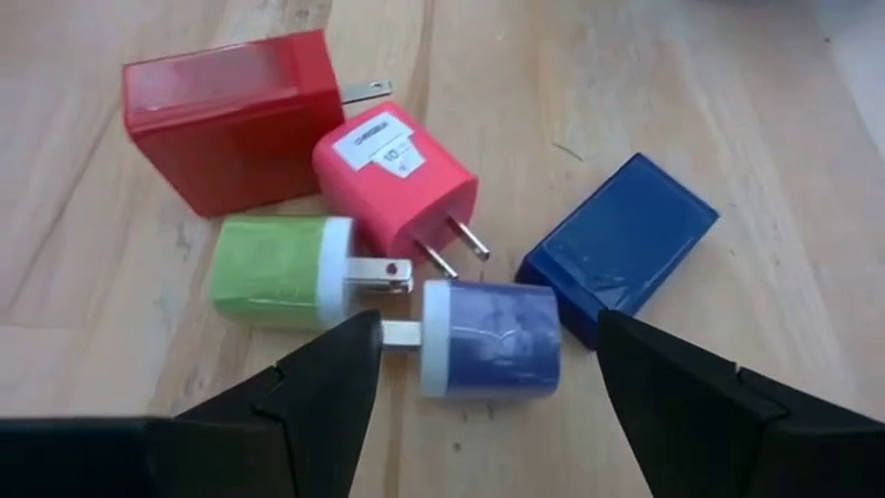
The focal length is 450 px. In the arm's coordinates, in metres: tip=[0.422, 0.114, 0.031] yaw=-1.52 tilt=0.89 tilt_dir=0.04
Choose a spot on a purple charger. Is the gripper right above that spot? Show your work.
Purple charger: pixel (492, 339)
Spot straight below the gripper: (488, 327)
Offset right in the image ≈ 0.001 m
Offset up in the image ≈ -0.003 m
Image right, in the arm's axes = (cos(yaw), sin(yaw)) = (cos(-1.52), sin(-1.52)) = (0.051, -0.999)
Image up, in the arm's axes = (-sin(yaw), cos(yaw)) = (0.999, 0.051)
Move = offset right * image right + offset up * image up = 0.001 * (0.051, -0.999) + (-0.003) * (0.999, 0.051) = (-0.003, -0.001) m
Target = tip + move = (0.422, 0.114) + (-0.003, -0.001) = (0.419, 0.113) m
Length of the move = sqrt((-0.003)^2 + (-0.001)^2) = 0.003 m
Lined up (within 0.02 m)? 0.003 < 0.02, so yes
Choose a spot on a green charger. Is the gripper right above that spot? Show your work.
Green charger: pixel (281, 270)
Spot straight below the gripper: (488, 327)
Offset right in the image ≈ -0.051 m
Offset up in the image ≈ 0.013 m
Image right, in the arm's axes = (cos(yaw), sin(yaw)) = (cos(-1.52), sin(-1.52)) = (0.051, -0.999)
Image up, in the arm's axes = (-sin(yaw), cos(yaw)) = (0.999, 0.051)
Move = offset right * image right + offset up * image up = -0.051 * (0.051, -0.999) + 0.013 * (0.999, 0.051) = (0.010, 0.052) m
Target = tip + move = (0.422, 0.114) + (0.010, 0.052) = (0.432, 0.166) m
Length of the move = sqrt(0.010^2 + 0.052^2) = 0.053 m
Lined up (within 0.02 m)? 0.053 >= 0.02, so no
